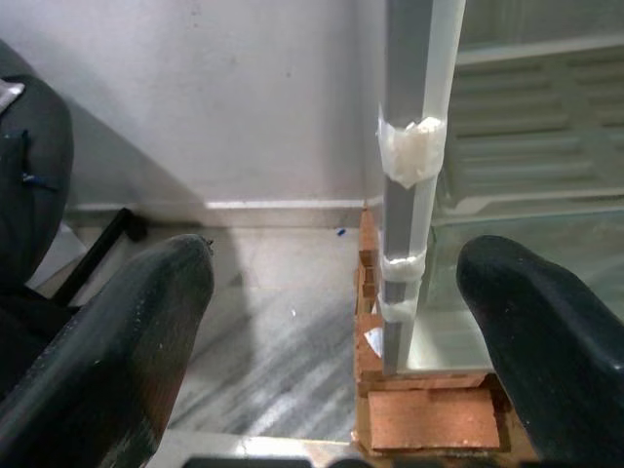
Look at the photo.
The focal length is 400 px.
Prompt: How far is it from the spot at (x=100, y=47) over to the spot at (x=595, y=232)? [inches]
Response: 30.0 inches

Prompt: Quick one: depth of the spot at (x=292, y=424)? [inches]
Response: 29.2 inches

Prompt: What distance is the spot at (x=483, y=197) from the camera at? [inches]
Response: 14.8 inches

